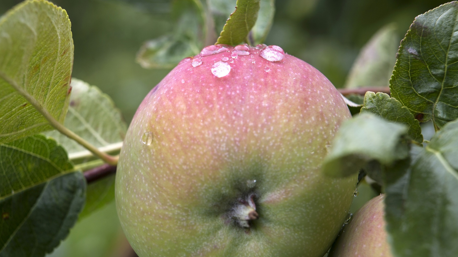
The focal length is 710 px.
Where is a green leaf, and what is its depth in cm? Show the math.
Location: (365, 144)
Opposite edges: (323, 161), (406, 130)
Size in the image = √((406 − 323)² + (161 − 130)²) = 89 px
True size ≈ 2.2 cm
Depth = focal length × true size / size in the image = 710 × 2.2 / 89 = 17.6 cm
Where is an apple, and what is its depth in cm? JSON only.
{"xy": [233, 174], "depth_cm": 19.4}
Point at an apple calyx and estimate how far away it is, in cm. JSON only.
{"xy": [245, 211], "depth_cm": 19.7}
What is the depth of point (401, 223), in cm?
18.3
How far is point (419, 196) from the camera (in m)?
0.186
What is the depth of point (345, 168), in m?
0.177
